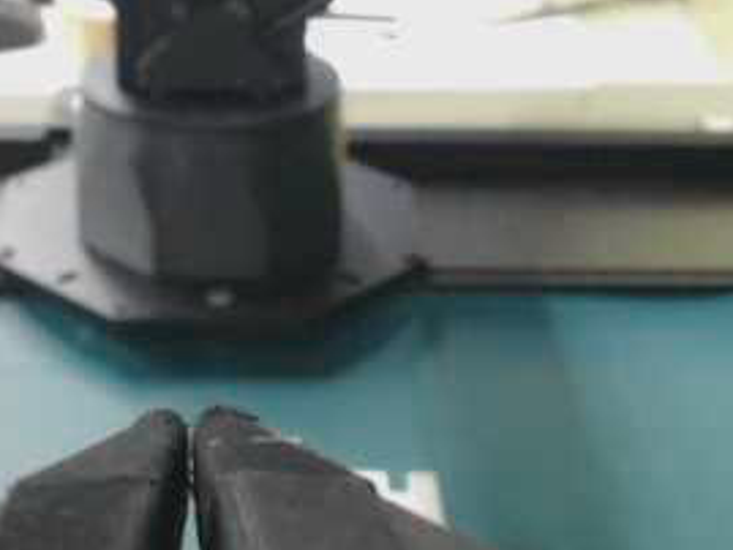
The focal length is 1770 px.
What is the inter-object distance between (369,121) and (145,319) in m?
0.38

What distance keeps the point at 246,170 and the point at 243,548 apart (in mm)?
644

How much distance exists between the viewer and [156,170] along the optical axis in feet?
2.50

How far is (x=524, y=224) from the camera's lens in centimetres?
92.9

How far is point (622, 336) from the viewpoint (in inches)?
32.35

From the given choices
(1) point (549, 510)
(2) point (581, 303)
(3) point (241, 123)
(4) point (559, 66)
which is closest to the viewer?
(1) point (549, 510)

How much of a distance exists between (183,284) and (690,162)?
33.4 cm

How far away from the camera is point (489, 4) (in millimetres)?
1261

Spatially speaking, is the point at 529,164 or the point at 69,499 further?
the point at 529,164

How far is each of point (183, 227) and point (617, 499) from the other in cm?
22.1

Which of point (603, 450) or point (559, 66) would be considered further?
point (559, 66)

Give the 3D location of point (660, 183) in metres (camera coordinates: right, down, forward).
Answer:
(0.159, -0.049, 0.984)

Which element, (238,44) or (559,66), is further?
(559,66)

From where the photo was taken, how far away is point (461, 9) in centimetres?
126.0

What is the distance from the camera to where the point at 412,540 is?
0.11 m

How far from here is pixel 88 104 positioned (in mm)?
772

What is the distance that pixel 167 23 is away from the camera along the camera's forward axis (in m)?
0.73

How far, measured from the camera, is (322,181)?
791mm

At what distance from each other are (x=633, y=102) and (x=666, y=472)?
473 millimetres

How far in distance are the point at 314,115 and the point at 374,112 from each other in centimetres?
35.7

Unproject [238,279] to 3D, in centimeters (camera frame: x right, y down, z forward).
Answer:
(-5.7, 0.2, 78.5)

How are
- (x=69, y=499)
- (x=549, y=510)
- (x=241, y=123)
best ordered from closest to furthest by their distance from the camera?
1. (x=69, y=499)
2. (x=549, y=510)
3. (x=241, y=123)

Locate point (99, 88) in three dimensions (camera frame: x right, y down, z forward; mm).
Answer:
(-117, -82, 776)
